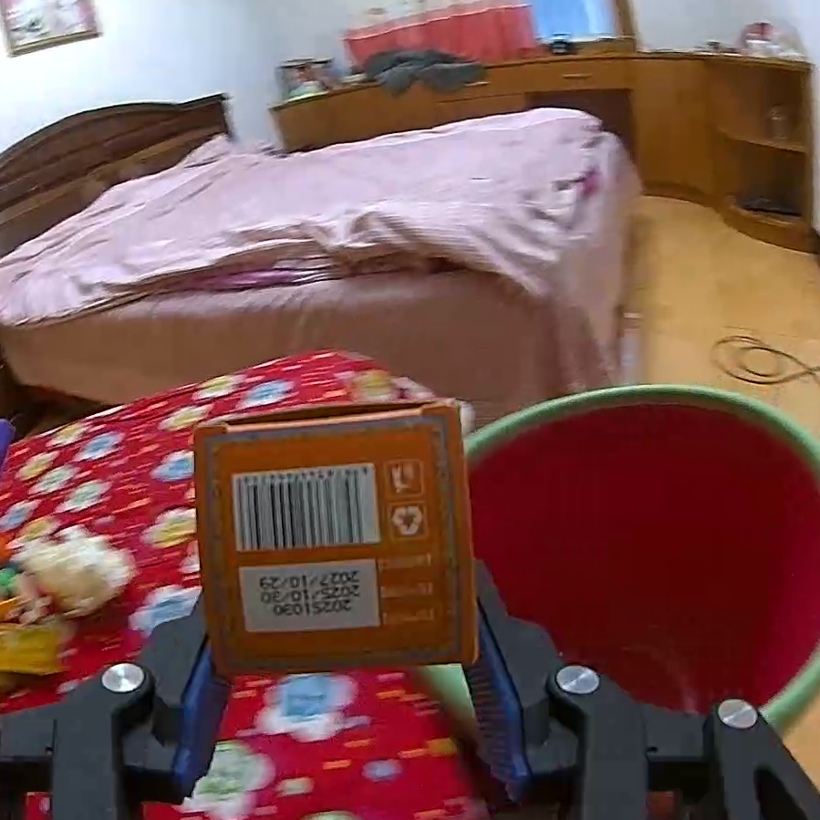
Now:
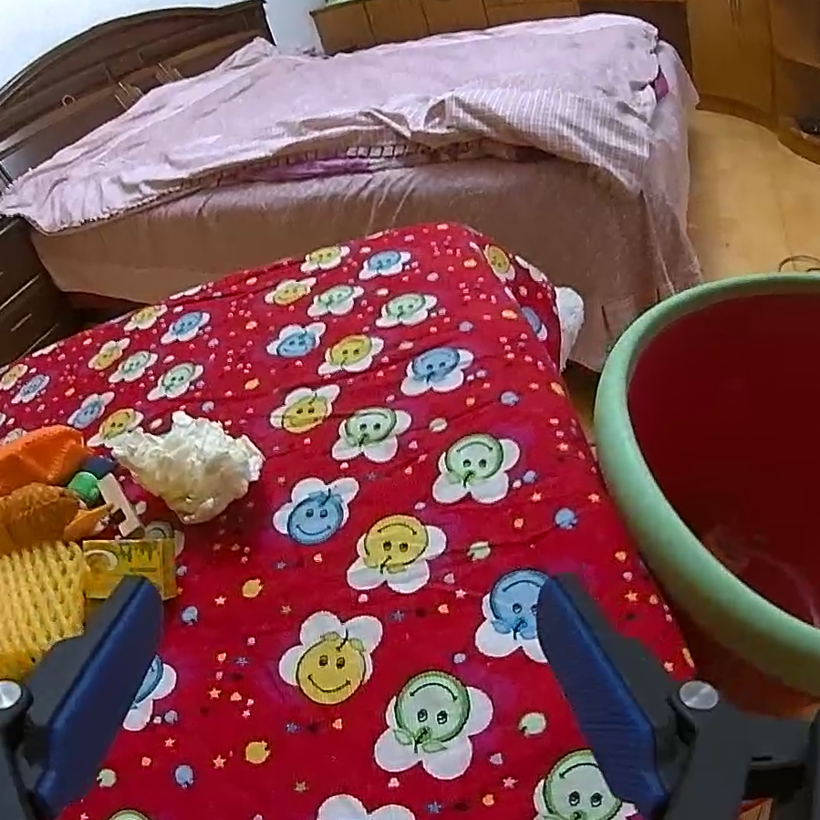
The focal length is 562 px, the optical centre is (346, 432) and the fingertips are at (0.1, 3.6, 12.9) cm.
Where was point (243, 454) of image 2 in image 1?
[113, 565]
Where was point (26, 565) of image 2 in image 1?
out of view
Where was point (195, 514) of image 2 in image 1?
[76, 610]
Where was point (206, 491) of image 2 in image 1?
[83, 593]
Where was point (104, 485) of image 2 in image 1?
[19, 581]
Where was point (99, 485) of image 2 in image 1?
[16, 580]
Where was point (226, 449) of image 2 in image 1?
[98, 561]
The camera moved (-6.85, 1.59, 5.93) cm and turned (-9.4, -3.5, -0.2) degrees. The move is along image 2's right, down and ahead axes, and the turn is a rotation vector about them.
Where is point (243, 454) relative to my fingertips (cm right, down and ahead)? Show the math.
In image 1: (113, 565)
Lens distortion: too large to triangulate
Estimated depth ~ 24.7 cm
Right of the camera = (x - centre x) * depth / focal length = (243 - 346) * 24.7 / 562 = -4.5 cm
Down from the camera = (y - centre y) * depth / focal length = (454 - 432) * 24.7 / 562 = 1.0 cm
From the fingertips = (right, down, depth) - fingertips = (-4.5, 1.0, 24.7) - (0.1, 3.6, 12.9) = (-4.6, -2.6, 11.8) cm
Would closing now pinch that exact spot? no
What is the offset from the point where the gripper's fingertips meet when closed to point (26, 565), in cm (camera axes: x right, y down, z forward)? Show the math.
In image 1: out of view, so can't triangulate
Estimated depth ~ 21.9 cm
Right of the camera ~ -14.5 cm
Down from the camera ~ 6.0 cm
From the fingertips = (right, down, depth) - fingertips = (-14.5, 6.0, 21.9) - (0.1, 3.6, 12.9) = (-14.6, 2.4, 9.0) cm
Would closing now pinch that exact spot? no
